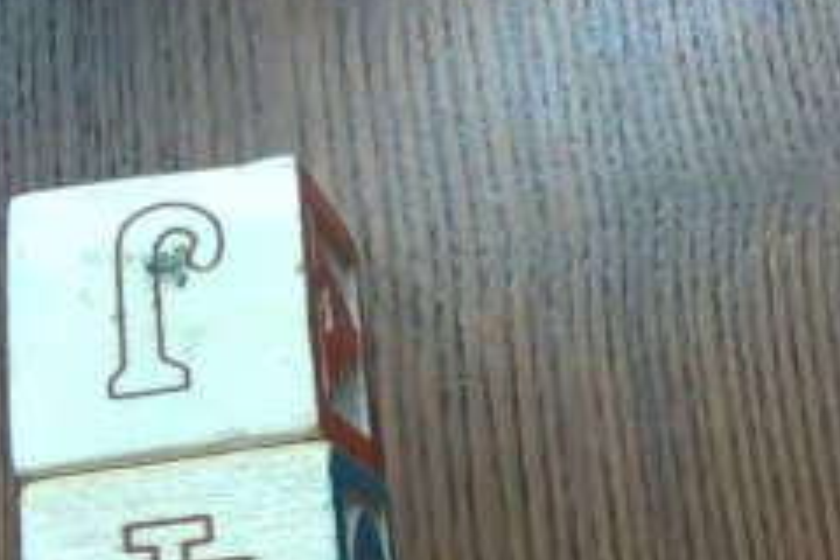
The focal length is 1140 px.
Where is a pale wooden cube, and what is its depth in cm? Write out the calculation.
Pixel: (187, 271)
Edge pixels: (184, 176), (195, 453)
Span in pixels = √((195 - 184)² + (453 - 176)²) = 277 px
Actual span ≈ 2.8 cm
Distance from the camera = focal length × actual span / span in pixels = 1140 × 2.8 / 277 = 11.5 cm
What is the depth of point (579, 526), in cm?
13.4
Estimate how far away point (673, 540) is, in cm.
13.3
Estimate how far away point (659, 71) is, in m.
0.15
